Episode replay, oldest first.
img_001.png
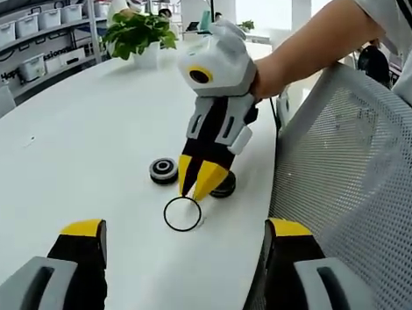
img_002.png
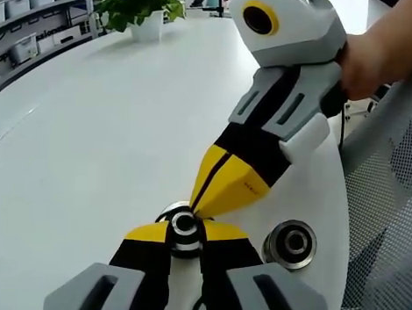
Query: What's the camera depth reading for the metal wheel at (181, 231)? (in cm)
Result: around 12.2 cm
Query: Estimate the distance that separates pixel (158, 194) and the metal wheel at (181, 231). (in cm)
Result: around 5.3 cm
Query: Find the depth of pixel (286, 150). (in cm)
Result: around 9.2 cm
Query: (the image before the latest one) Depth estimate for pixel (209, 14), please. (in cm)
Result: around 164.3 cm
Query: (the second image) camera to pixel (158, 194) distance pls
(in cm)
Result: around 16.6 cm
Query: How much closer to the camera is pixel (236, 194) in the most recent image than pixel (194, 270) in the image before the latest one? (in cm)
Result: 6.7 cm
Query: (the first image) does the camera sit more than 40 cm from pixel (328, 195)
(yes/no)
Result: no
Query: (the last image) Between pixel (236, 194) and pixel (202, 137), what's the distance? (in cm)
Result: around 12.7 cm
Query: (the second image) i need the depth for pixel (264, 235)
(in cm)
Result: around 14.0 cm
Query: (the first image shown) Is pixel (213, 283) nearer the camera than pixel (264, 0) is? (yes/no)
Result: yes
